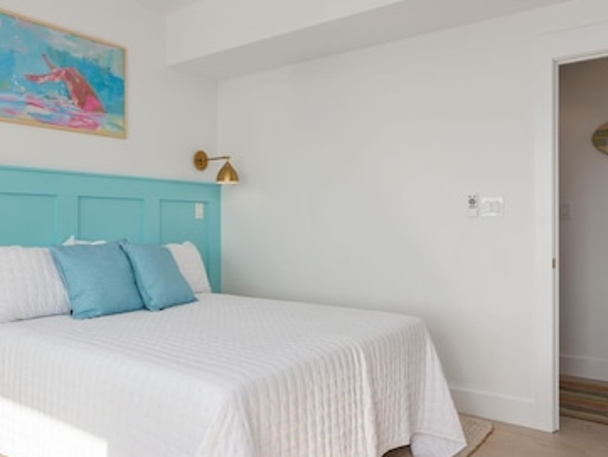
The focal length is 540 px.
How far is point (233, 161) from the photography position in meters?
4.28

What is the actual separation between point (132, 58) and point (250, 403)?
2787mm

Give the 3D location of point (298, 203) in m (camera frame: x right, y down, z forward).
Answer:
(-0.05, -0.19, 3.93)

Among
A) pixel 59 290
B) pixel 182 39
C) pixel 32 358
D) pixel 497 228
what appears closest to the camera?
pixel 32 358

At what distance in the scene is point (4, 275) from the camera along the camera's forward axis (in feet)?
8.19

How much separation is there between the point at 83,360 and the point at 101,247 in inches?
40.4

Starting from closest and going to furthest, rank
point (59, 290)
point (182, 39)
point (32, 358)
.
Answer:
point (32, 358) < point (59, 290) < point (182, 39)

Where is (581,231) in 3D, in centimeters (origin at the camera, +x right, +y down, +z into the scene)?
(201, 2, 408)

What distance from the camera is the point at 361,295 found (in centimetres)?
365

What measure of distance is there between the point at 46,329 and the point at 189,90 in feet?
7.70

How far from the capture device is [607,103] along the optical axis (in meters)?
3.94

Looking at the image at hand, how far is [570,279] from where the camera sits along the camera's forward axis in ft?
13.6

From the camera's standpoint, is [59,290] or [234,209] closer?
[59,290]

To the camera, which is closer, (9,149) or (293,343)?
(293,343)

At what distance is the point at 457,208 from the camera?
10.7ft

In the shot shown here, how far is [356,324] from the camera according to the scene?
2.51m

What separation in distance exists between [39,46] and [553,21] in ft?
9.48

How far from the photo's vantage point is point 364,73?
3585 millimetres

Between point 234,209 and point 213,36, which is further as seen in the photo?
point 234,209

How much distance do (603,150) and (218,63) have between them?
2.79 meters

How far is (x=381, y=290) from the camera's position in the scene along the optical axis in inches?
140

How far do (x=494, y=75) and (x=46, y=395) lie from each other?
2.80 meters

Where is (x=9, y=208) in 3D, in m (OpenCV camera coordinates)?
(-1.64, -0.11, 2.89)
